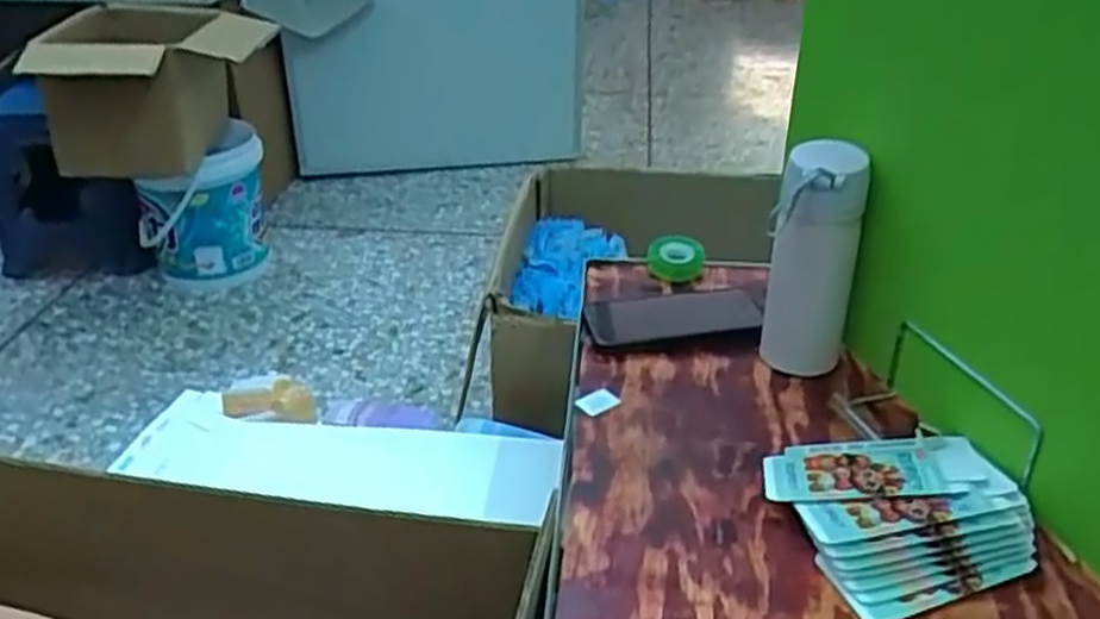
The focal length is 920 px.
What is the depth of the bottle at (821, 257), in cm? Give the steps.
Endpoints: (830, 139), (790, 375)
Actual size ≈ 19.7 cm
Apparent size = √((830 - 790)² + (375 - 139)²) = 239 px
Distance = focal length · actual size / apparent size = 920 · 19.7 / 239 = 75.8 cm
